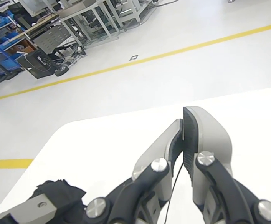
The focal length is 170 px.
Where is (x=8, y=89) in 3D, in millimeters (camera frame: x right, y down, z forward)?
(-2395, -443, 4273)

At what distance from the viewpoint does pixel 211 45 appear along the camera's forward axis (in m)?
1.797

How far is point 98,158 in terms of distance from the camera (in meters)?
0.428

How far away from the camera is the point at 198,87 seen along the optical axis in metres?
1.443

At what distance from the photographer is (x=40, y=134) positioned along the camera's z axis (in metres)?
2.230

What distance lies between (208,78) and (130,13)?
2794mm

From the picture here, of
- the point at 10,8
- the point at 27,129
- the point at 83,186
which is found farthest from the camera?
the point at 10,8

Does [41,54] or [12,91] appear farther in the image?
[12,91]

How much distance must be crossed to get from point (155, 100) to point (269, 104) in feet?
4.415

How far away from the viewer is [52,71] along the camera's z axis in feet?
11.951

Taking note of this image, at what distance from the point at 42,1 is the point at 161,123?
4225 millimetres

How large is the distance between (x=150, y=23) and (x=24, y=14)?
2318 mm

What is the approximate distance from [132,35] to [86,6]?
0.982 m

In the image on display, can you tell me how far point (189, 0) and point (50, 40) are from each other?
9.056ft

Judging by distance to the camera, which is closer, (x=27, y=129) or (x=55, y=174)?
(x=55, y=174)

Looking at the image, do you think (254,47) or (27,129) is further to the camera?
(27,129)

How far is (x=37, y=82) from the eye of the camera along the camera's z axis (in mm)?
3737

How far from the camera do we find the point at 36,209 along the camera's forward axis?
16.3 cm

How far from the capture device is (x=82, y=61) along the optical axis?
347.6 centimetres

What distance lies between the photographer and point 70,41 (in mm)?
4301

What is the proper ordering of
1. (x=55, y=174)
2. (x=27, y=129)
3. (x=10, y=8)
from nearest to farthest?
(x=55, y=174) → (x=27, y=129) → (x=10, y=8)

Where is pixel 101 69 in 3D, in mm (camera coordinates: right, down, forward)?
(-456, -624, 2802)

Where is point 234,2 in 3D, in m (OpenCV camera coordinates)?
(1.457, -1.630, 2.277)
